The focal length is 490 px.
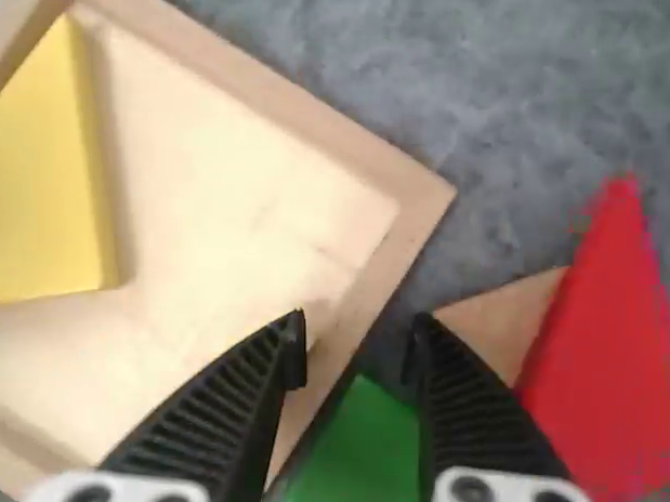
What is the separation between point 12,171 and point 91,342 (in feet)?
0.162

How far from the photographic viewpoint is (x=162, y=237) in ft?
0.429

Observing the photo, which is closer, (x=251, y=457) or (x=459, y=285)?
(x=251, y=457)

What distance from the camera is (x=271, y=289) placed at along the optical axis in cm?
12.8

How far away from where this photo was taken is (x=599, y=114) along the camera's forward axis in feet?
0.421

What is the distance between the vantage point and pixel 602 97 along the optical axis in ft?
0.421

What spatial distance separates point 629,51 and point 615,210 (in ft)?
0.139

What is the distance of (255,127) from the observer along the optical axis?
0.129 metres

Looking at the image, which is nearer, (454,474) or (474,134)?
(454,474)

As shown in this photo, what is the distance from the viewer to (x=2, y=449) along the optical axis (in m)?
0.122

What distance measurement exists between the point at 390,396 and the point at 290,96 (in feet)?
0.257

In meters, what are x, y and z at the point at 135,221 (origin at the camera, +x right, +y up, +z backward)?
(-0.053, 0.008, -0.131)

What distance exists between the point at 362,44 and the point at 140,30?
0.193 ft

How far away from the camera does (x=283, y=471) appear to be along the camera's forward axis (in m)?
0.128

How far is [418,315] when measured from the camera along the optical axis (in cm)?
12.4

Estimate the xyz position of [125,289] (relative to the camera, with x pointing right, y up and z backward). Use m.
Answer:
(-0.056, -0.010, -0.131)

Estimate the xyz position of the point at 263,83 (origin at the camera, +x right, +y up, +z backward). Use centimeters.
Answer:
(-1.8, 4.3, -12.6)

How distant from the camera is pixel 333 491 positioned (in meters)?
0.118

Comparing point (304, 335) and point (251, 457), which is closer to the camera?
point (251, 457)

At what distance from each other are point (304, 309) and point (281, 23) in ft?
0.254

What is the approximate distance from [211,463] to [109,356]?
64mm
